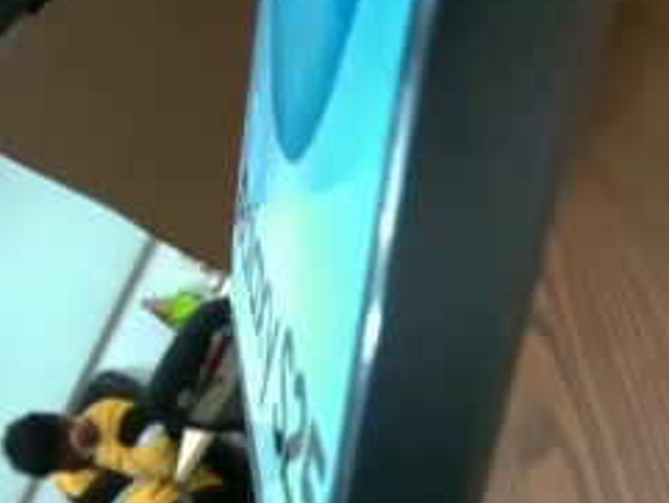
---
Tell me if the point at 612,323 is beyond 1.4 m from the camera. no
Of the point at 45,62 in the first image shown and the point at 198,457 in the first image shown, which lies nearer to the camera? the point at 45,62 in the first image shown
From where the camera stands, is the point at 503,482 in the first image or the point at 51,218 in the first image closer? the point at 503,482 in the first image
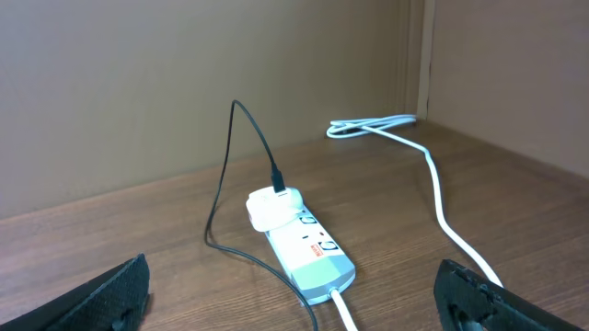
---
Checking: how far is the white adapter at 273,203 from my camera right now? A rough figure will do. 0.36 m
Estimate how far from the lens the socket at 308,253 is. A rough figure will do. 0.32 m
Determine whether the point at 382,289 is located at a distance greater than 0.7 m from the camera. no
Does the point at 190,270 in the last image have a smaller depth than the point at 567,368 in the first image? yes
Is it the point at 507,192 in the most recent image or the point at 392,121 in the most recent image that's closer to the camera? the point at 507,192 in the most recent image
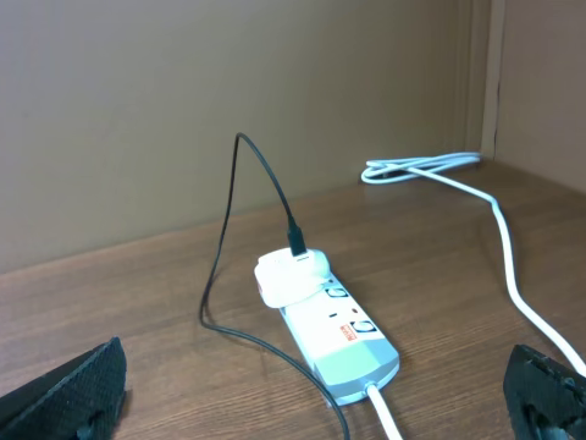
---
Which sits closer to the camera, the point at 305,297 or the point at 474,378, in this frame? the point at 474,378
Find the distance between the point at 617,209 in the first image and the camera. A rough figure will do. 0.65 m
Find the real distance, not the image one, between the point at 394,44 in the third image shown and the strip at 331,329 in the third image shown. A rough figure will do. 0.46 m
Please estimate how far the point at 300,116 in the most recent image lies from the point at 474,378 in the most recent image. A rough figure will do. 0.43 m
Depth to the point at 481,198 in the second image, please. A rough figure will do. 0.41 m
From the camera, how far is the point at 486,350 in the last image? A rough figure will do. 0.31 m
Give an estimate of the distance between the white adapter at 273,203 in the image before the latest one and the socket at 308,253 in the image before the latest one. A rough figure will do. 0.07 m
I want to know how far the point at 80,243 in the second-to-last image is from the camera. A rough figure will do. 0.44 m
